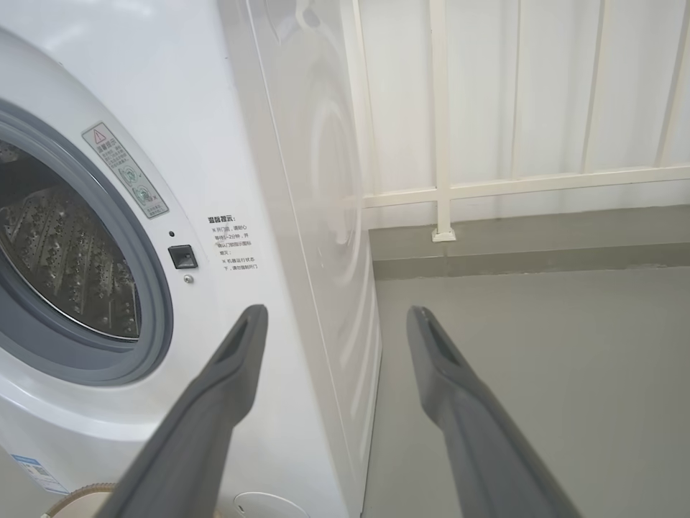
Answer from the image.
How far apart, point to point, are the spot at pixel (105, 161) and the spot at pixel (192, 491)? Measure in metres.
0.307
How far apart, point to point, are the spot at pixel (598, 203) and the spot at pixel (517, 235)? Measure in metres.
0.306
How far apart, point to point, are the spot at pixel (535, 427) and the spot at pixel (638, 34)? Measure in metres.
0.980
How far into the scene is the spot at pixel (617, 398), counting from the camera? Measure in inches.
25.5
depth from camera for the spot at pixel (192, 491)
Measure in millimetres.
57
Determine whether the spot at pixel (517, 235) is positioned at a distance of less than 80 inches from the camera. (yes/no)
Yes.
